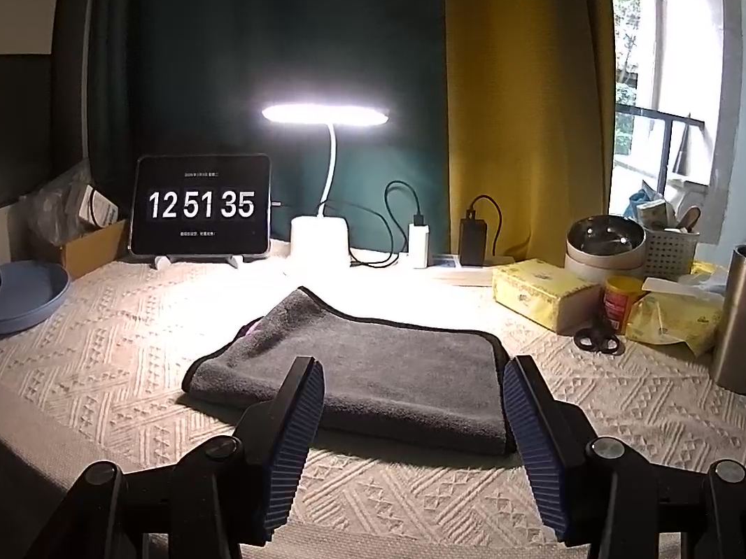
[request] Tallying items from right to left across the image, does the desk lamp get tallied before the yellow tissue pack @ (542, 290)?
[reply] No
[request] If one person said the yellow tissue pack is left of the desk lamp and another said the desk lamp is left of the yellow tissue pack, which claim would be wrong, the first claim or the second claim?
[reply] The first claim
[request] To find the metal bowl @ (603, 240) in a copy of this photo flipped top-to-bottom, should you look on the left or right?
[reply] Right
